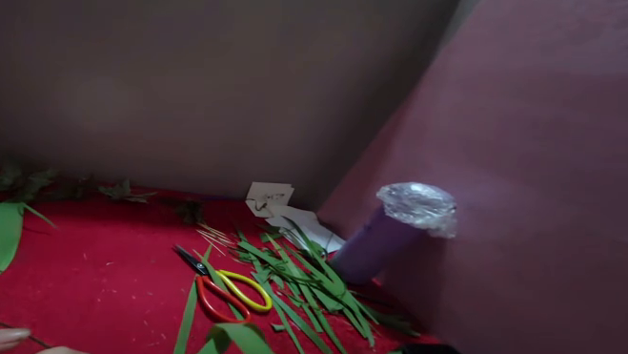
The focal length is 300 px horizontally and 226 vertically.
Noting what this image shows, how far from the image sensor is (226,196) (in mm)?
638

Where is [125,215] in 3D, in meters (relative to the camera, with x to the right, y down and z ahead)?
(-0.296, 0.088, 0.425)

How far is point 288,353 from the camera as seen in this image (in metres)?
0.343

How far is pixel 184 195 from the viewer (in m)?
0.568

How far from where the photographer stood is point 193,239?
1.502 ft

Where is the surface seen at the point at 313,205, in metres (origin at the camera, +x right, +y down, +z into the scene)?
(-0.004, 0.087, 0.752)

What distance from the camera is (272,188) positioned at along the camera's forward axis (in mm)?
706

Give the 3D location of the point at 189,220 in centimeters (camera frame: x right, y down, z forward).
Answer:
(-20.6, 10.5, 49.9)

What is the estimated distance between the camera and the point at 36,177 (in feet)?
1.264

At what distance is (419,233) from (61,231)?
0.518m

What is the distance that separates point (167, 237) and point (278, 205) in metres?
0.321

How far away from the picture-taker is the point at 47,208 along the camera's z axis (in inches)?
13.85

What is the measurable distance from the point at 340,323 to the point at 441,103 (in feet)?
1.463

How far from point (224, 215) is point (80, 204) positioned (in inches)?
10.74

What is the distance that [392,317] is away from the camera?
0.492 m

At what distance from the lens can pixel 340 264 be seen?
55.2 cm
